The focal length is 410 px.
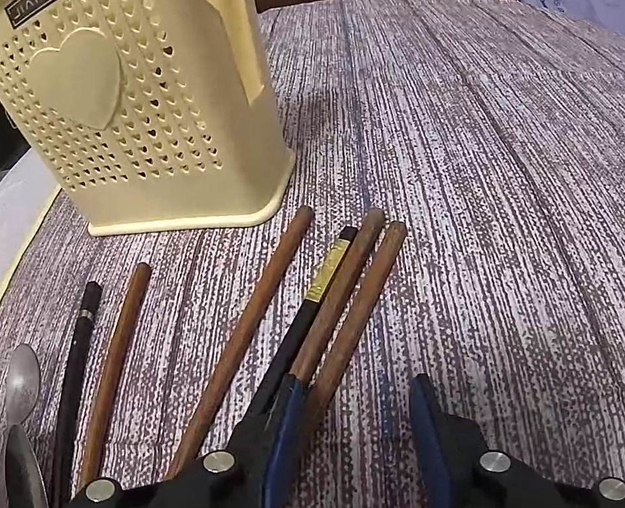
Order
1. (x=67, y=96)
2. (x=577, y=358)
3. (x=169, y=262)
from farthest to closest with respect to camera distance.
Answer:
(x=169, y=262) > (x=67, y=96) > (x=577, y=358)

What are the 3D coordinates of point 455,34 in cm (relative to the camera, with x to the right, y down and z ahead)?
(13.1, -21.5, 33.3)

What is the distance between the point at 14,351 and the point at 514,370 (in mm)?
239

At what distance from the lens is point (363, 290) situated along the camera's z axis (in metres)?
0.155

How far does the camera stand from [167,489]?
0.219 ft

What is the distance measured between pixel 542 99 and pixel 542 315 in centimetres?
17.7

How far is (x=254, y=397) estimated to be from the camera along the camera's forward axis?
0.136 m

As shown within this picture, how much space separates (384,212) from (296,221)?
0.133 ft

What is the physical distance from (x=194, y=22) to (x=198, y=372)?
0.432ft

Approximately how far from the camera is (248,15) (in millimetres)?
160

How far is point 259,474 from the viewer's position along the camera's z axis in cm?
7.4

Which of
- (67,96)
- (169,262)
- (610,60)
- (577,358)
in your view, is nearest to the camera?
(577,358)

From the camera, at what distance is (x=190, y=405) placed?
0.463 ft

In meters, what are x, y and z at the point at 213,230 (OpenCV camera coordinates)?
(-0.051, -0.012, 0.204)

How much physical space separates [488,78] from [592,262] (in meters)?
0.179

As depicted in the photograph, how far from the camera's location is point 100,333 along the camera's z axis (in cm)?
17.6

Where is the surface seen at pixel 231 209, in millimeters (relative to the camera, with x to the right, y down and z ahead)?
(-40, -22, 198)

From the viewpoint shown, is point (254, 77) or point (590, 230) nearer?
point (590, 230)

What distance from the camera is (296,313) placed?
158 millimetres

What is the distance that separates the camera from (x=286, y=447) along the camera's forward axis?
3.41 inches

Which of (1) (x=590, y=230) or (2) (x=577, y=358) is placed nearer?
(2) (x=577, y=358)

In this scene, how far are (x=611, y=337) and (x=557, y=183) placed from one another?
89 millimetres
